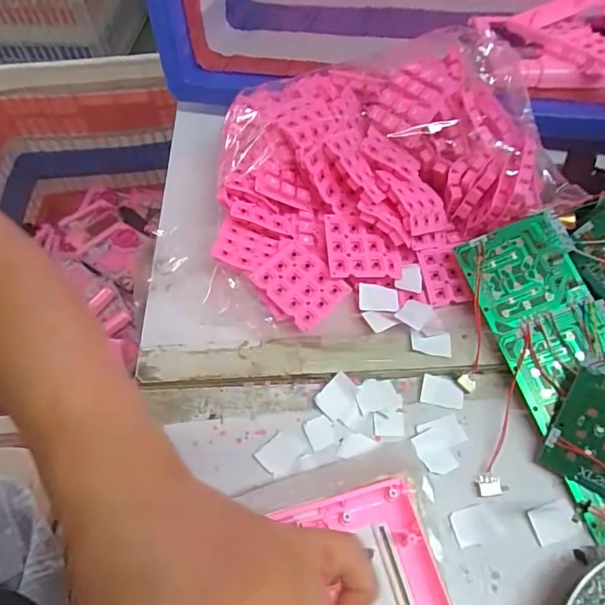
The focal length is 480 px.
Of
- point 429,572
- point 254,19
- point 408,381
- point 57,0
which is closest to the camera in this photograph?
point 429,572

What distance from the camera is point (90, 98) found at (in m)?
1.105

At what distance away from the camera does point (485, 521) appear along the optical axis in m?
0.292

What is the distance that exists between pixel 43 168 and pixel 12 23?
0.708 m

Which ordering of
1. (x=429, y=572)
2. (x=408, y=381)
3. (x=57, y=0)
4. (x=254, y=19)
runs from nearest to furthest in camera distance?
(x=429, y=572) → (x=408, y=381) → (x=254, y=19) → (x=57, y=0)

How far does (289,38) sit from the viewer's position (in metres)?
0.545

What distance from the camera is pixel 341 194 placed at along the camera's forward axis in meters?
0.372

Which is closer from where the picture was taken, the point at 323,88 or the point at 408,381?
the point at 408,381

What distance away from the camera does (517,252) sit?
1.112ft

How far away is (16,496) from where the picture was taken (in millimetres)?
357

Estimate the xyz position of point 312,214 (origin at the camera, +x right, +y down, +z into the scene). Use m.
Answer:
(0.008, -0.072, 0.385)

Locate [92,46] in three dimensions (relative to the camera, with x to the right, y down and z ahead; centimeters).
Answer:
(-71.6, -87.4, 161.9)

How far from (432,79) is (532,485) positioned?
29.6cm

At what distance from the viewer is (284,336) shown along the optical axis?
0.352 metres

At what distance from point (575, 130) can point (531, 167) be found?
141mm

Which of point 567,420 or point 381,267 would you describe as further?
point 381,267

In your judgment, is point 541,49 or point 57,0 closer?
point 541,49

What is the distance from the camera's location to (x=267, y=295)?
0.343 m

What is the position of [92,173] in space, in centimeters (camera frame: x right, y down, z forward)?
(-56.9, -35.0, 128.8)

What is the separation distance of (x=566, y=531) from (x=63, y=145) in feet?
4.242

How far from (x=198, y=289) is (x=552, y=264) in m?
0.263

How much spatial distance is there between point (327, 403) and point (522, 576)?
0.498ft

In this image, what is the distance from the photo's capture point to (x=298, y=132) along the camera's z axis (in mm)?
361
